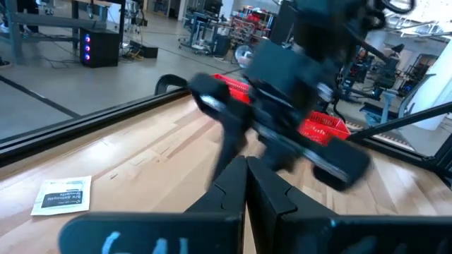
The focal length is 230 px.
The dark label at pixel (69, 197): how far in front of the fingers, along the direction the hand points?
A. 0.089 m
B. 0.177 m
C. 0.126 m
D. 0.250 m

C

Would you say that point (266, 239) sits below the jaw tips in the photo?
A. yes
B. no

A

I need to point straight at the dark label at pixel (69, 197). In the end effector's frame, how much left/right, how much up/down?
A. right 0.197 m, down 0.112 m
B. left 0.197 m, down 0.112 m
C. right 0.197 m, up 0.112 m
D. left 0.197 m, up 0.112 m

B

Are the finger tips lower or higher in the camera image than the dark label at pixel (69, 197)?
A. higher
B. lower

A

